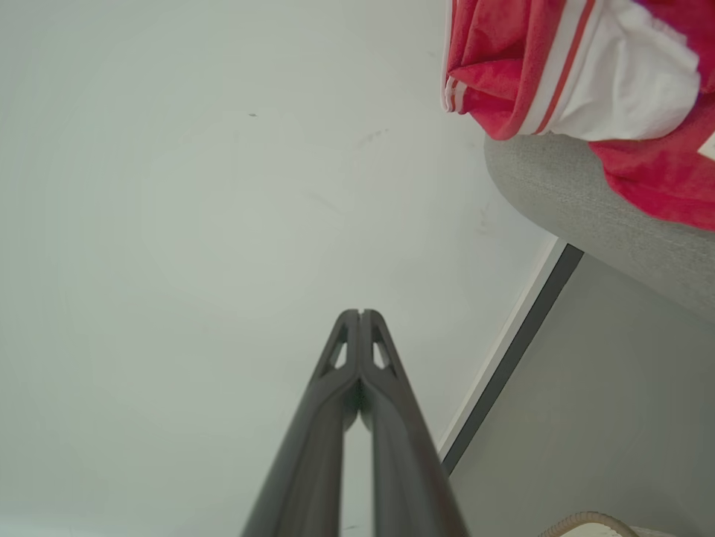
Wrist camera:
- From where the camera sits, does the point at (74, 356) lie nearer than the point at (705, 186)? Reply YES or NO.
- NO
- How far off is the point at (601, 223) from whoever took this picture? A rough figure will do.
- 0.25 metres
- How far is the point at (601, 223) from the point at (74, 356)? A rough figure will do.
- 0.80 metres
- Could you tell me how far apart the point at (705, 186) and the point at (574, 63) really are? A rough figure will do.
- 0.08 metres
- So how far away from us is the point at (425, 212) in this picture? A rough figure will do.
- 0.59 metres
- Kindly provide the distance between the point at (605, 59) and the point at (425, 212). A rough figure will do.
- 0.43 metres
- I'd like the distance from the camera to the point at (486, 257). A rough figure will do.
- 0.63 metres
